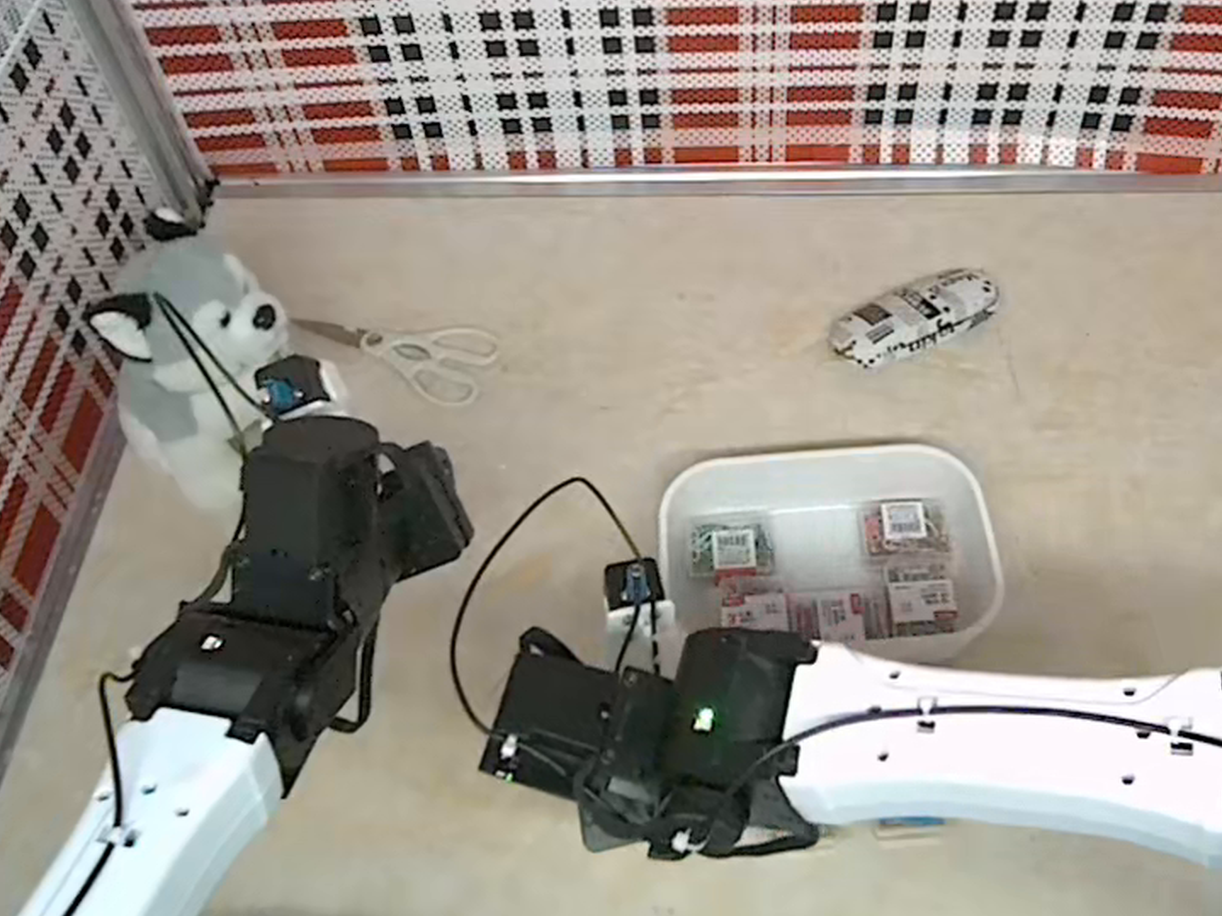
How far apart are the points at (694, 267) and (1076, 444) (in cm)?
38.5
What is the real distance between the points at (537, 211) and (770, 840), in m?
0.802
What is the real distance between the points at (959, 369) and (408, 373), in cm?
48.2
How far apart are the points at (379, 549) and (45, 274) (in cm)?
53.8
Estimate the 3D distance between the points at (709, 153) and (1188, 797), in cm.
91.4
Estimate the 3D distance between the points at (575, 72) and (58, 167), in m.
0.458
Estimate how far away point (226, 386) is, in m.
0.694
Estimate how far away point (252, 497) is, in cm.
59.6
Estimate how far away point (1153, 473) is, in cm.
103.7
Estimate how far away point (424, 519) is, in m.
0.728
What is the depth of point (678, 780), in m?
0.521
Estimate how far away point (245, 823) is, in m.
0.530
